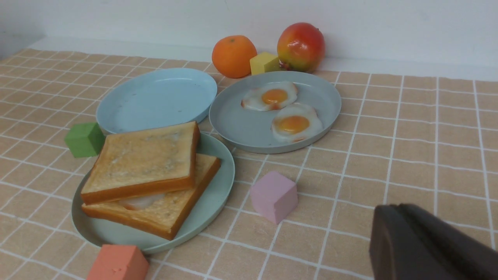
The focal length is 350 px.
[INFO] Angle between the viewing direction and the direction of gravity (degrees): 51
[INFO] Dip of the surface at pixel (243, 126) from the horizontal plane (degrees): 1
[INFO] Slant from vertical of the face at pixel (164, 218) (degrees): 87
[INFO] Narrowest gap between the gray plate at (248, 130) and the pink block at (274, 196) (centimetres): 6.2
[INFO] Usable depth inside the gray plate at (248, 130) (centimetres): 1.6
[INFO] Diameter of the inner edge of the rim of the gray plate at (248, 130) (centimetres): 17.1
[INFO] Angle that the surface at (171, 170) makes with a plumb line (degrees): 88
